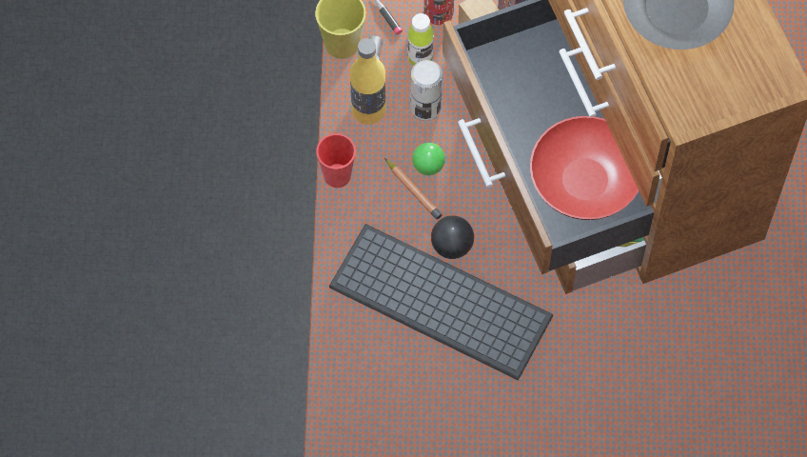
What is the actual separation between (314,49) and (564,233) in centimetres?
141.5

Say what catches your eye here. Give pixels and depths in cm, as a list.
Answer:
- keyboard (442, 301): 400.0 cm
- ball (428, 159): 406.7 cm

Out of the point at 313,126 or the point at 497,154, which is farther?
the point at 313,126

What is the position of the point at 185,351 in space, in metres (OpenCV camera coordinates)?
(-0.450, 0.254, 4.899)

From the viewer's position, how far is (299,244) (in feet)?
16.394

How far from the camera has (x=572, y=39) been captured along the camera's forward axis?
12.713ft

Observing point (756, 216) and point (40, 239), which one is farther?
point (40, 239)

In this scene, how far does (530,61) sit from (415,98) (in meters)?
0.211

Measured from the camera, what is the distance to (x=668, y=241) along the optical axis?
389.4 cm

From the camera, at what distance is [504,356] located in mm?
3960

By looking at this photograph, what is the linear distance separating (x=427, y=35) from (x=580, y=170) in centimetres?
38.3

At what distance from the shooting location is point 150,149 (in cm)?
508.7

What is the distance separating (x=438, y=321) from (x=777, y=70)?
752 millimetres

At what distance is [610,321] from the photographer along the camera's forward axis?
13.137 feet

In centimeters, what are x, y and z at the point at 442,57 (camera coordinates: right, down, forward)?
(7.0, -30.2, 420.8)

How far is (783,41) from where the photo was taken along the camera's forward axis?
3617 millimetres

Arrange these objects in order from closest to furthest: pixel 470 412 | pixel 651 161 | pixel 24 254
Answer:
1. pixel 651 161
2. pixel 470 412
3. pixel 24 254

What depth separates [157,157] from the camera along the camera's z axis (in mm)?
5079
